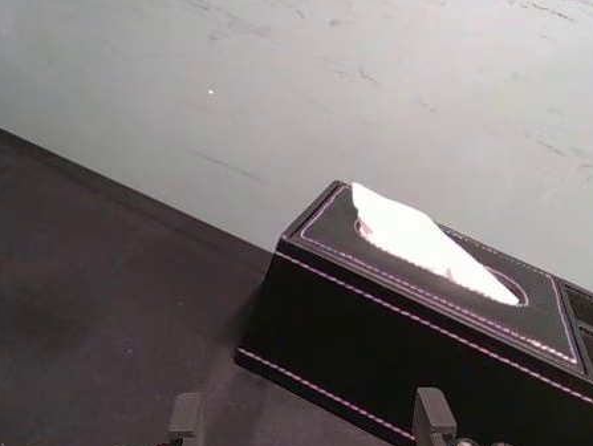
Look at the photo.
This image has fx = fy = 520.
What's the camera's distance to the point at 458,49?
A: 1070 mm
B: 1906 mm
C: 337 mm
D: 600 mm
D
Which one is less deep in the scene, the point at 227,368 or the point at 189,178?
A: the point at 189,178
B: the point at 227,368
B
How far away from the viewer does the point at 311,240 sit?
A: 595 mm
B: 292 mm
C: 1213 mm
B
